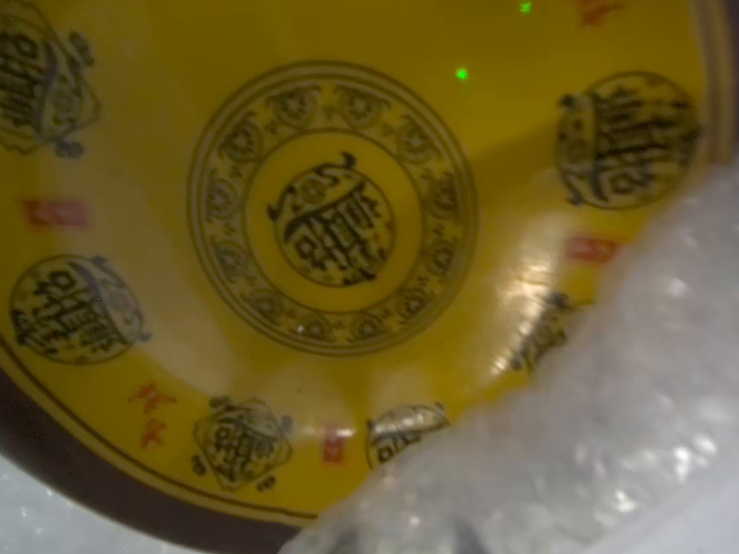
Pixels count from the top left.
Q1. Which of these two is further from the camera: the mostly bare yellow plate at (310, 218), pixel (598, 7)?
A1. the mostly bare yellow plate at (310, 218)

Q2. What distance separates pixel (608, 200) from the camera?
A2. 3.5in

Q3. Tell me which of pixel (410, 23) and pixel (270, 324) sits nearer to the lens.
A3. pixel (410, 23)

Q4. Depth to pixel (540, 305), please.
A4. 3.9in

Q5. Checking: how far is pixel (566, 198) from my camera right now?
A5. 3.6in

Q6. Pixel (608, 200) and the mostly bare yellow plate at (310, 218): distance?
A6. 2.5in

Q7. From the camera, how far is pixel (208, 255)?
A7. 4.0in

